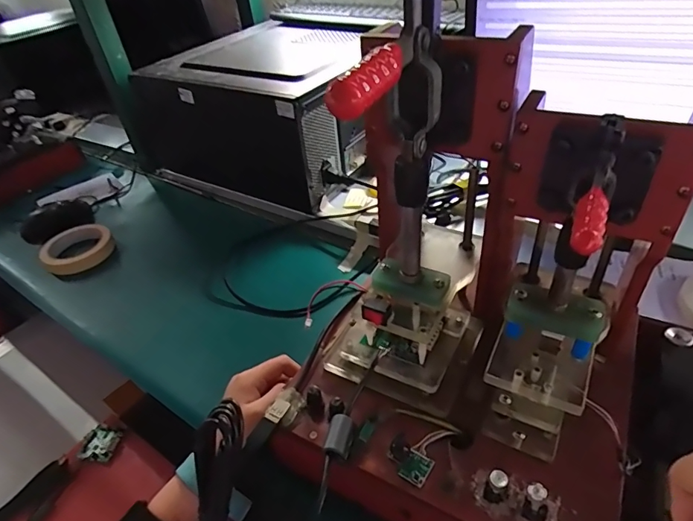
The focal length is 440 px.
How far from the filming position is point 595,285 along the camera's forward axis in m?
0.37

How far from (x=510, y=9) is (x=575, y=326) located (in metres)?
0.39

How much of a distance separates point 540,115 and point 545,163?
0.03m

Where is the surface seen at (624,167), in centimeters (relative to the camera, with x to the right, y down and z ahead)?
(15.9, -5.3, 25.4)

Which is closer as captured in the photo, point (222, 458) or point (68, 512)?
point (222, 458)

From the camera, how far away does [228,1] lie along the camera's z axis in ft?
3.55

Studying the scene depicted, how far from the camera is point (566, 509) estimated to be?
289mm

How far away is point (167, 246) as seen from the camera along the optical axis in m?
0.73

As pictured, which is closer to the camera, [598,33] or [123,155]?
[598,33]

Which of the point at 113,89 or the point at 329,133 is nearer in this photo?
the point at 329,133

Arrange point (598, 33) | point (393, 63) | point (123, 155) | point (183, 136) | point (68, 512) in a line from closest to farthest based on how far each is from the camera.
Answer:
point (393, 63) → point (598, 33) → point (68, 512) → point (183, 136) → point (123, 155)

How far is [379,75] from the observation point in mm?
214

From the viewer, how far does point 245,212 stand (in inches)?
27.93

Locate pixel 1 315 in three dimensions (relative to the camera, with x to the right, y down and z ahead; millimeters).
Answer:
(-797, 127, 1021)

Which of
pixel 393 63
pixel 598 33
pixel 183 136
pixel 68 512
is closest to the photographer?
pixel 393 63

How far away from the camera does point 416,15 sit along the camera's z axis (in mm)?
246

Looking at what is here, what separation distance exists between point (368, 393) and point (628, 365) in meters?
0.22

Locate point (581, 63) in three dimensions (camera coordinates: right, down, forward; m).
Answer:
(0.269, -0.225, 0.508)

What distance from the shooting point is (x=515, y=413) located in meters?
0.32

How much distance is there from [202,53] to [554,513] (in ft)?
2.64

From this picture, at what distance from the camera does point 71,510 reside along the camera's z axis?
605mm

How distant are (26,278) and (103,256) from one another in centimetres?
11.7

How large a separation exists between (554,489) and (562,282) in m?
0.14
